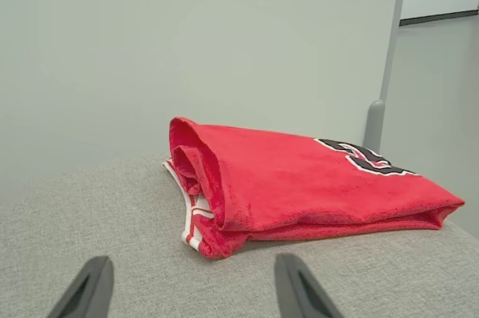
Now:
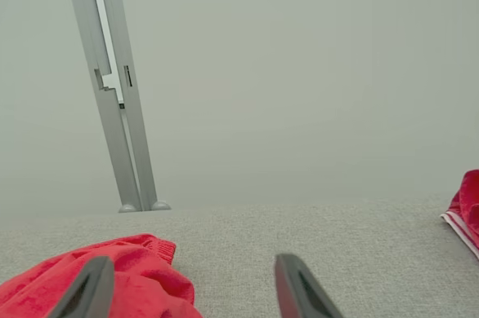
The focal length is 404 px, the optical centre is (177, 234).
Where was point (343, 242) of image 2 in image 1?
[75, 202]
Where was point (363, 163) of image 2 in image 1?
[134, 128]
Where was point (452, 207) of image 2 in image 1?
[174, 155]
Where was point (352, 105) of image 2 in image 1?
[110, 73]
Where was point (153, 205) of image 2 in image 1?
out of view
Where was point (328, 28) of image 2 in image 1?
out of view
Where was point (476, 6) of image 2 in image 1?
out of view
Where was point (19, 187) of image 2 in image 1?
out of view
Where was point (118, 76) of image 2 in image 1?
out of view
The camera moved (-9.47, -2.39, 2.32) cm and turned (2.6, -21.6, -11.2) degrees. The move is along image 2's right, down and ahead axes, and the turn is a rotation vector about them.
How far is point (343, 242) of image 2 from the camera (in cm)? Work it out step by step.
Same point in image 1: (75, 202)
Lens distortion: small
Corrected for the turn = (75, 202) rotated by (-2.6, 21.6, 11.2) degrees = (235, 217)
Parallax in x = 235 - 343 = -108 px
Pixels from centre = 235 - 177 = 58 px
Depth = (focal length * move right - pixels from centre * move ahead) / parallax = (404 * (-9.47) - 58 * 2.32) / (-108) = (-3825.88 - 134.56) / (-108) = -3960.44 / (-108) = 36.7 cm
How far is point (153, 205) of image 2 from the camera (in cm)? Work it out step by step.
Same point in image 1: out of view, so can't triangulate
Estimated depth ≈ 83.3 cm
